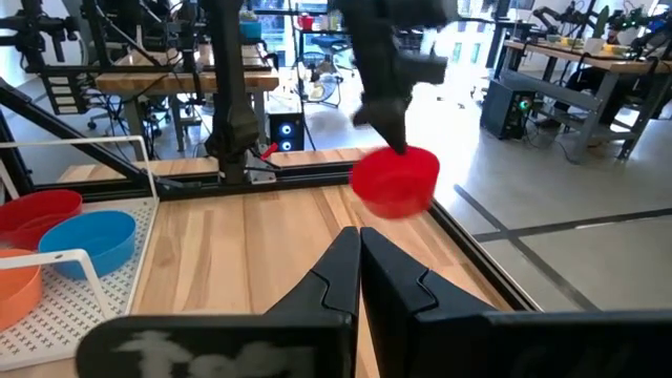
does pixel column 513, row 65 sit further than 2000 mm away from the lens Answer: Yes.
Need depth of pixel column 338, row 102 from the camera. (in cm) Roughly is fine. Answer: Approximately 431 cm.
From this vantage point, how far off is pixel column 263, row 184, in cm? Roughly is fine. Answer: Approximately 71 cm.
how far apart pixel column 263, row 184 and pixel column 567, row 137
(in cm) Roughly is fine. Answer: Approximately 394 cm.
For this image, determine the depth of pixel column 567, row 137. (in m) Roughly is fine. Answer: Approximately 3.60 m.
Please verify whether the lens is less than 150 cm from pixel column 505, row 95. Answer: No.
